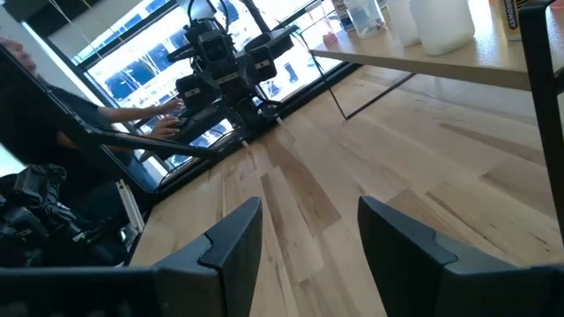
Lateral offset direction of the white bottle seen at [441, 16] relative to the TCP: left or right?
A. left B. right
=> B
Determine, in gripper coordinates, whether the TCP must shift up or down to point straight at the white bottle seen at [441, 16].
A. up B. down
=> A
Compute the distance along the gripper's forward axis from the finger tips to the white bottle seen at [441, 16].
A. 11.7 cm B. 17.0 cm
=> A
